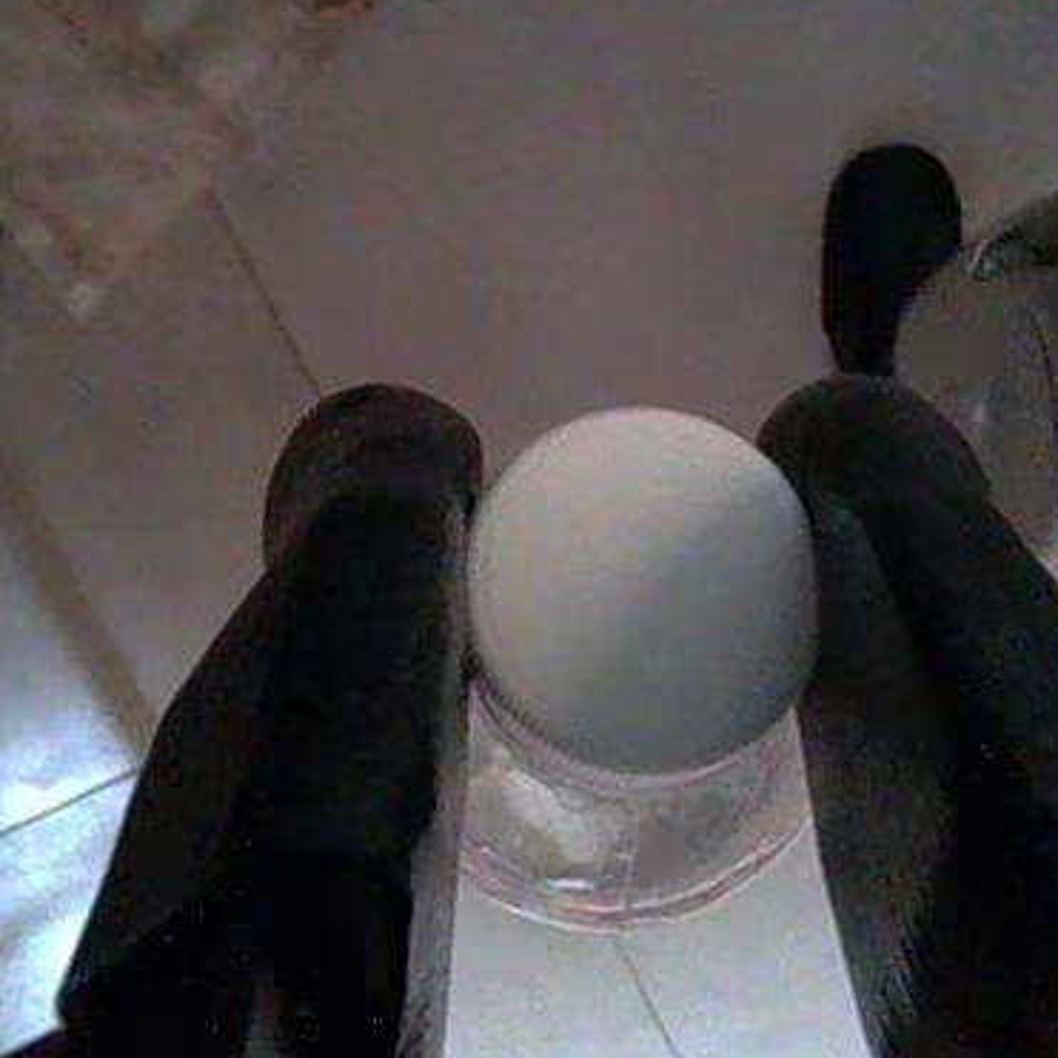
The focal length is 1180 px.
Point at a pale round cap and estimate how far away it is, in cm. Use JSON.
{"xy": [640, 546], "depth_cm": 8.2}
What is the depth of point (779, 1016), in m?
0.705
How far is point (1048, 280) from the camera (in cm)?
25.6
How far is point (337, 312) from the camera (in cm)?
67.3
